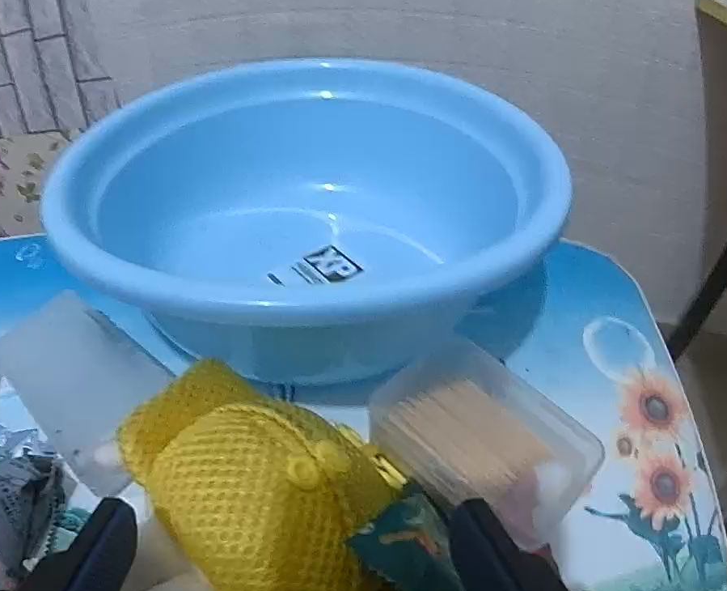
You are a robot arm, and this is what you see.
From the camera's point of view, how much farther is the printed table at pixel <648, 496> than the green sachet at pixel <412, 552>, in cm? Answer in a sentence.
Depth difference is 7.7 cm.

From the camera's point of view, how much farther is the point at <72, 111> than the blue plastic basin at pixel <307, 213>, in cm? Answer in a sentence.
Depth difference is 39.0 cm.

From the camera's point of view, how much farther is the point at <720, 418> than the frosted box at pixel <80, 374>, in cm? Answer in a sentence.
Depth difference is 67.0 cm.

